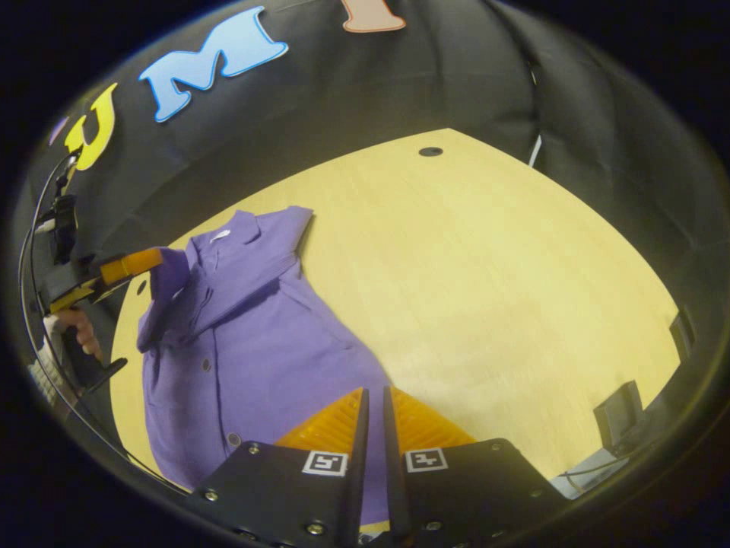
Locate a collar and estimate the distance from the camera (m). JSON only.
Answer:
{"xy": [245, 228], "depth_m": 0.449}

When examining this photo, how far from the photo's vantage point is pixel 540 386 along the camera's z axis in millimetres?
163

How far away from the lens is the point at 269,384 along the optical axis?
23.5 cm

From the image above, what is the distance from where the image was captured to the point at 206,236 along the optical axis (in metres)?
0.494

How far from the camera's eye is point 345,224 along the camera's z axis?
39.7 cm

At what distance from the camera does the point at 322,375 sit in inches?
9.01

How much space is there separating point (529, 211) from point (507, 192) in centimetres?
6.3

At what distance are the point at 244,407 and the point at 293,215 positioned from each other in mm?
338

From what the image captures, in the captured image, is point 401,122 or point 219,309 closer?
point 219,309

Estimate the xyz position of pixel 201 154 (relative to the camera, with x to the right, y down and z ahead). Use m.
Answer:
(-0.431, -0.359, 0.460)

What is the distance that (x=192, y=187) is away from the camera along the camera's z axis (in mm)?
520

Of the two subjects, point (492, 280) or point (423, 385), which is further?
point (492, 280)

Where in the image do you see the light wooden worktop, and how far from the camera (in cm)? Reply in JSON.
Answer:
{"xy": [492, 288], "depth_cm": 24.7}

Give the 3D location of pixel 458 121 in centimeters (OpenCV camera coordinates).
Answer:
(27.4, -51.8, 55.1)

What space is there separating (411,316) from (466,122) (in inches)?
26.88

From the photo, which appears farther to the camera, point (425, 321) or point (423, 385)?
point (425, 321)

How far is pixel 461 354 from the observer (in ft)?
0.695

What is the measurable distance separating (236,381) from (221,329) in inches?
3.79

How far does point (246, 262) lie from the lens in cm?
37.3
